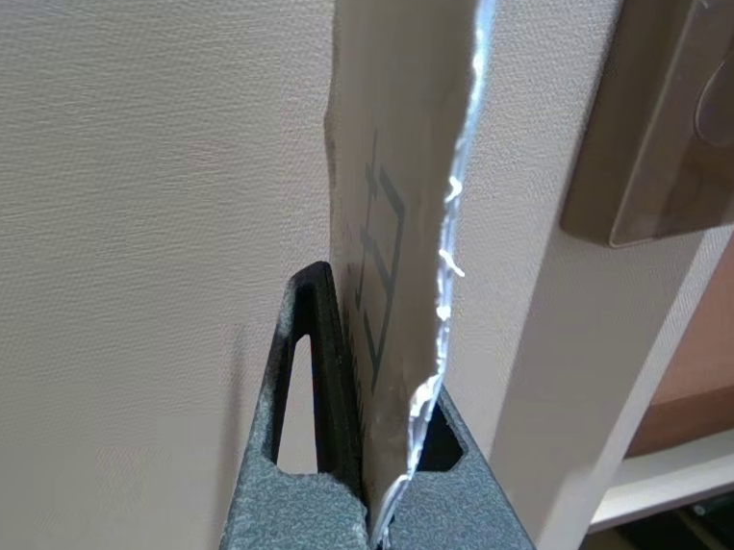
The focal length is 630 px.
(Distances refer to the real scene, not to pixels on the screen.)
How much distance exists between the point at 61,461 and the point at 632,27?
217 mm

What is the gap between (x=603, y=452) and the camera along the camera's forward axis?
0.347 meters

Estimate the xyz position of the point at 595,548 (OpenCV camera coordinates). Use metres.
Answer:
(0.344, 0.416, 0.977)

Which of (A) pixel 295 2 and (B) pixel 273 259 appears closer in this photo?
(A) pixel 295 2

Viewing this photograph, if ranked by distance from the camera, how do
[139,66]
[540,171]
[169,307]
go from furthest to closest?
[540,171], [169,307], [139,66]

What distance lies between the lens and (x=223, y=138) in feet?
0.525

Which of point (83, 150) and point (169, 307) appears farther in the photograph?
point (169, 307)

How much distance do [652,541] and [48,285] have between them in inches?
40.80

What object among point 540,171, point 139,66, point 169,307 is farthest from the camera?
point 540,171

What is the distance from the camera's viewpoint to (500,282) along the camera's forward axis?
238 millimetres

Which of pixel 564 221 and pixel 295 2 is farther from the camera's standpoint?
pixel 564 221

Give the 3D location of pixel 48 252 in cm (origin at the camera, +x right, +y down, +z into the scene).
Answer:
(-8.2, -0.6, 15.3)

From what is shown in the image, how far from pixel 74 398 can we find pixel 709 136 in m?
0.214

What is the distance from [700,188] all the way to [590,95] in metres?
0.054

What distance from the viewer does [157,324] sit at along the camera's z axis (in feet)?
0.589

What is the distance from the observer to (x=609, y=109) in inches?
8.10

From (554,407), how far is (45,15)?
0.852 feet

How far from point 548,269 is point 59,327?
6.85 inches

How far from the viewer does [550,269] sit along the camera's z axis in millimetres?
246

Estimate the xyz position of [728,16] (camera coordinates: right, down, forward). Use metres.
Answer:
(0.098, -0.070, 0.189)

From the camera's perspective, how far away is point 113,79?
14.0cm

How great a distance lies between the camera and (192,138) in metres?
0.156

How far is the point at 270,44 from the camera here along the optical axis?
6.04 inches
